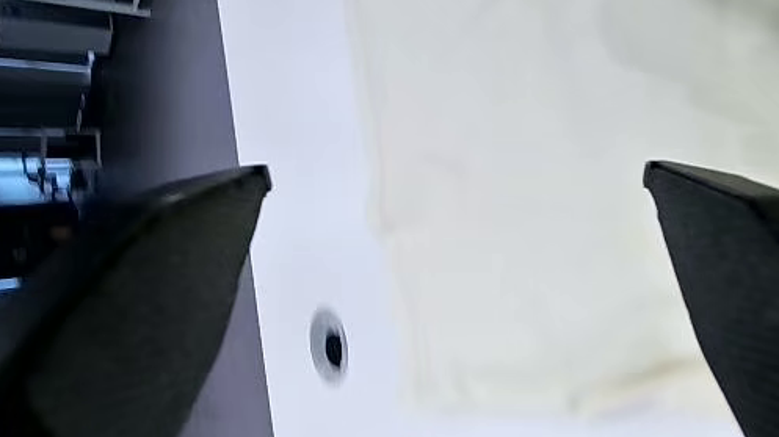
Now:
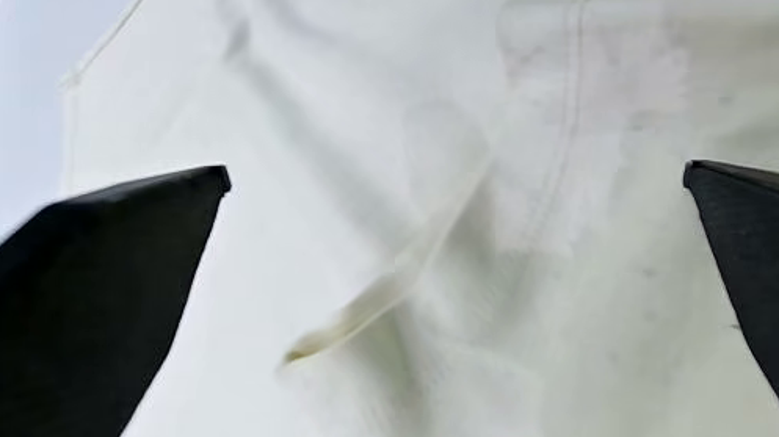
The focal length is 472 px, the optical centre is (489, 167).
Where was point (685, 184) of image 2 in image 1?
on the gripper
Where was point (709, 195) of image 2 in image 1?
on the gripper
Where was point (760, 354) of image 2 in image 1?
on the gripper
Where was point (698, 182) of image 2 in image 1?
on the gripper
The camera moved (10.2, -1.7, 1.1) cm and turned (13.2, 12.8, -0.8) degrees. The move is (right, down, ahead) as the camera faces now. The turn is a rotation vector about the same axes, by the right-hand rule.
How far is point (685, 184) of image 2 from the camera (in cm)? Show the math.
In image 1: it moves with the camera, so can't triangulate
Estimated depth ≈ 9.5 cm
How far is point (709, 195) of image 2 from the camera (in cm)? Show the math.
In image 1: it moves with the camera, so can't triangulate
Estimated depth ≈ 9.0 cm
